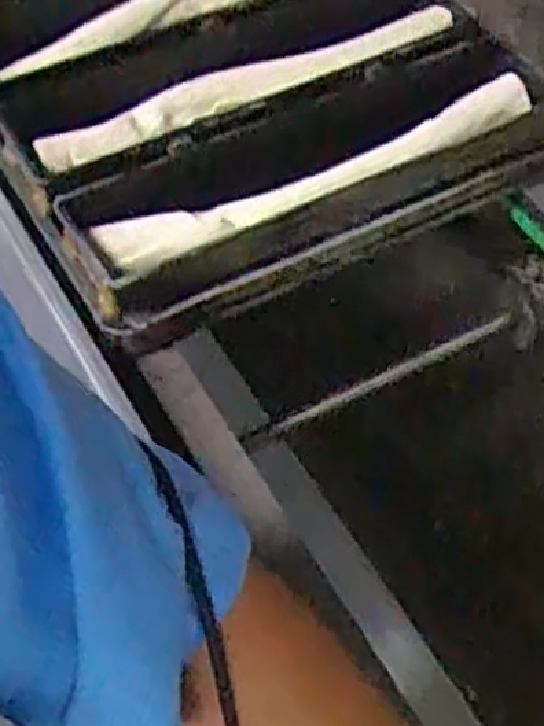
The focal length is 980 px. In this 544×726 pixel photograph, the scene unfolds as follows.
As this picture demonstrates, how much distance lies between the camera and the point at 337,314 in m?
0.77

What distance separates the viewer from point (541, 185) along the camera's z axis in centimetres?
83.2

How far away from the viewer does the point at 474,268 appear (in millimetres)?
816

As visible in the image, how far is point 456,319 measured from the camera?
822 millimetres

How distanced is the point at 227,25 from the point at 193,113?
11.8 centimetres

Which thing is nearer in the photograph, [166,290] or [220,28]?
[166,290]

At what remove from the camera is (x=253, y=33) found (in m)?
0.85

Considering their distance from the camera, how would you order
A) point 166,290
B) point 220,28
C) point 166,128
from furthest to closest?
point 220,28
point 166,128
point 166,290

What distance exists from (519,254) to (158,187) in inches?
12.97

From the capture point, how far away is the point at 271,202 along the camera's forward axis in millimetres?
728

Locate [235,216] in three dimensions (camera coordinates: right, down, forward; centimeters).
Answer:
(-2.6, -10.6, 71.2)

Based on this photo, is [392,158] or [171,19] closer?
[392,158]

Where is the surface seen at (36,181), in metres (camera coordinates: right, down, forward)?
(-0.168, -0.129, 0.709)

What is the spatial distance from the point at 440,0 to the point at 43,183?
1.357ft

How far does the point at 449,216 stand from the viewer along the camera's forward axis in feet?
2.59

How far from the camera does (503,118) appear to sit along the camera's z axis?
31.81 inches

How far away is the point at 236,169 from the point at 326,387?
179 millimetres

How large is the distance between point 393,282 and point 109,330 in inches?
9.53

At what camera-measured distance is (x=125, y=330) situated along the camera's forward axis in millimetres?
673

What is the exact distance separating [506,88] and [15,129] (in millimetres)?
400

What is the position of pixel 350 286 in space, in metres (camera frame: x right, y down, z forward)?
(0.062, -0.060, 0.763)

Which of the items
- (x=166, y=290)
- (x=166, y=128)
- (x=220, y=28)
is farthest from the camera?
(x=220, y=28)
